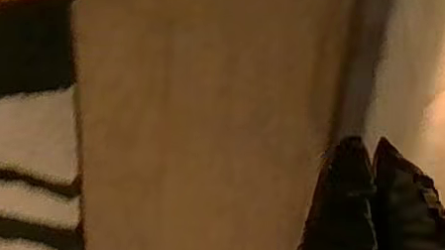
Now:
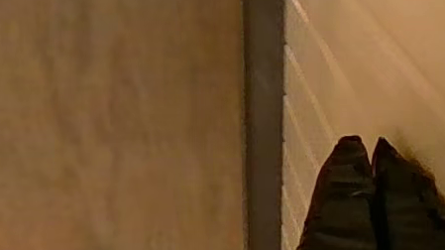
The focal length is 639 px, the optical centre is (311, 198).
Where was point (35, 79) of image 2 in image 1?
[305, 69]
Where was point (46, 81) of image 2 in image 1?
[314, 72]
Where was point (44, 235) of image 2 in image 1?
[261, 207]
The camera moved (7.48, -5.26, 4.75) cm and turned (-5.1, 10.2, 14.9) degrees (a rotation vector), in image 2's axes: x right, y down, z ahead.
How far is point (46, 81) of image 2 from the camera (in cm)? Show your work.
In image 1: (314, 72)
Lens distortion: small
Without the rotation = (314, 72) rotated by (5.1, -10.2, -14.9) degrees = (157, 28)
Shift in x = 157 - 46 = 111 px
Pixels from centre = 157 - 311 = -154 px
Depth = (focal length × move right - pixels from centre × move ahead) / shift = (639 × 7.48 - (-154) × 4.75) / 111 = (4779.72 - (-731.5)) / 111 = 5511.22 / 111 = 49.7 cm
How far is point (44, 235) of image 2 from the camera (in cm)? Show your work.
In image 1: (261, 207)
Lens distortion: small
Without the rotation = (261, 207) rotated by (5.1, -10.2, -14.9) degrees = (141, 178)
Shift in x = 141 - 44 = 97 px
Pixels from centre = 141 - 311 = -170 px
Depth = (focal length × move right - pixels from centre × move ahead) / shift = (639 × 7.48 - (-170) × 4.75) / 97 = (4779.72 - (-807.5)) / 97 = 5587.22 / 97 = 57.6 cm
